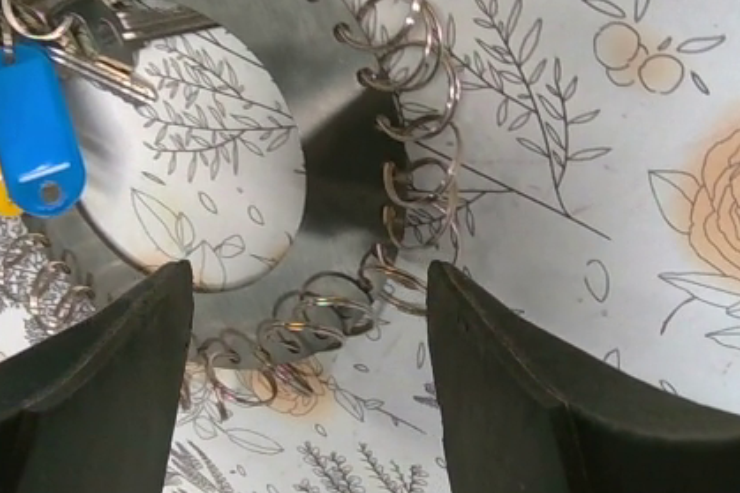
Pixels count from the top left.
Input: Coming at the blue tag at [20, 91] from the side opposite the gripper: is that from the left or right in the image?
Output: left
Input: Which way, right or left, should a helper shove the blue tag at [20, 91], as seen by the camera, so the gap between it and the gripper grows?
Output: left
